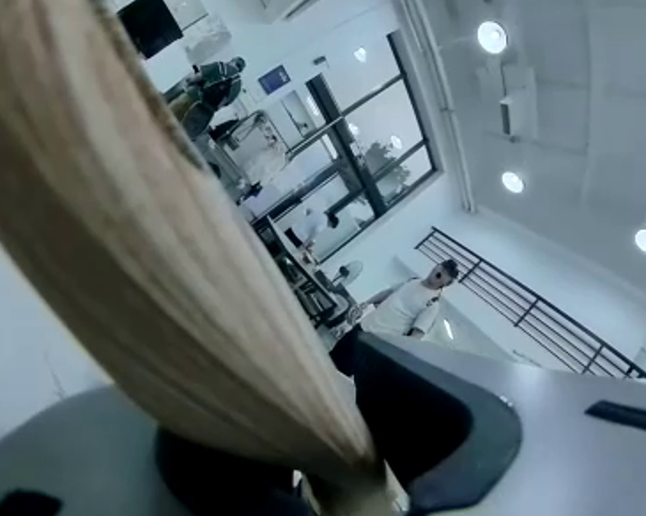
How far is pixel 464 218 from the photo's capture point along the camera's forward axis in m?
6.361

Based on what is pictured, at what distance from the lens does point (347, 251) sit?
5.862m

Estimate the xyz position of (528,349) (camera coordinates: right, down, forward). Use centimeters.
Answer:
(374.9, 182.1, 423.5)

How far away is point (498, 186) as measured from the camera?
5413 millimetres

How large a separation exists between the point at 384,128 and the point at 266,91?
8.617 feet

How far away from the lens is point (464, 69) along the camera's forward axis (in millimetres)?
3885

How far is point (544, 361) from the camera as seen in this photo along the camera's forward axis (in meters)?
3.994

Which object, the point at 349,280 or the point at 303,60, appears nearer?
the point at 303,60

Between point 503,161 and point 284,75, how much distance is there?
4798 mm

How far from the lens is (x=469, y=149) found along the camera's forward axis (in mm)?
5316

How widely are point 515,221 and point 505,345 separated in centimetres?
312.1

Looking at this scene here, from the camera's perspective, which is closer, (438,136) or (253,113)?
(253,113)

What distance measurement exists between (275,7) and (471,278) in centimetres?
611.7

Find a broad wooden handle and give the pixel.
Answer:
[92, 151]

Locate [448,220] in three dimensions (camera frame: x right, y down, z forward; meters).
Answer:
(3.280, -0.924, 6.531)

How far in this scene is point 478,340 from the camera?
5.084 meters

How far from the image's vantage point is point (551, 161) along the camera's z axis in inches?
156.28
